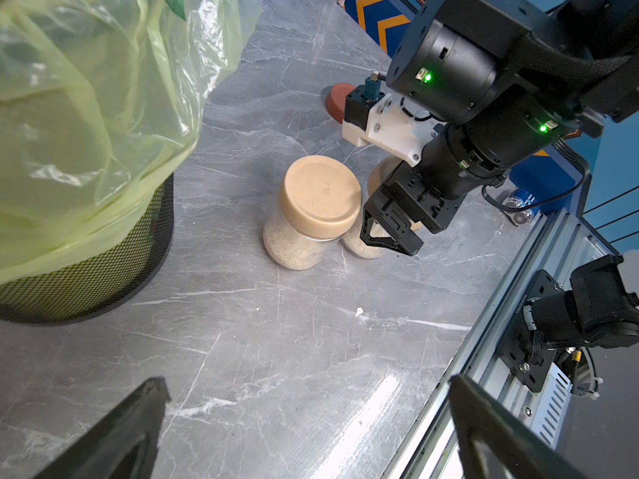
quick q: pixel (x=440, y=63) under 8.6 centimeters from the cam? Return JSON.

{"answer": false}

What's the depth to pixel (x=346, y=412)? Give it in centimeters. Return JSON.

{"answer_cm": 32.1}

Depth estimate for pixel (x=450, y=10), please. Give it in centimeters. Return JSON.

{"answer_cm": 16.5}

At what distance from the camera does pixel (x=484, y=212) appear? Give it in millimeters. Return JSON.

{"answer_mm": 542}

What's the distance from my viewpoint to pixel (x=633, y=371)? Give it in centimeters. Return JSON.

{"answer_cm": 50.2}

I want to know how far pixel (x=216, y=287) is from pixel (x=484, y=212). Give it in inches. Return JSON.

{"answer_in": 18.8}

